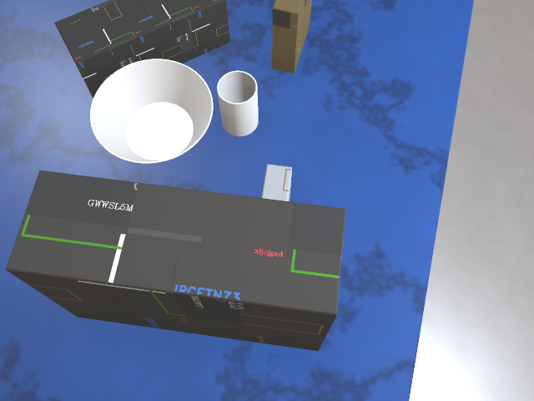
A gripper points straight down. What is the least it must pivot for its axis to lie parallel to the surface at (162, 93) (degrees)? 31 deg.
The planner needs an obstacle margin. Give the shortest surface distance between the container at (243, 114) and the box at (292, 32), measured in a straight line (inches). 1.9 in.
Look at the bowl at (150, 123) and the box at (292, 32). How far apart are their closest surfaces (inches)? 2.8 in.
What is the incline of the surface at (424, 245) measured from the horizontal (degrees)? 0 deg.
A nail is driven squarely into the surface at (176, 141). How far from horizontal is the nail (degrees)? 90 deg.
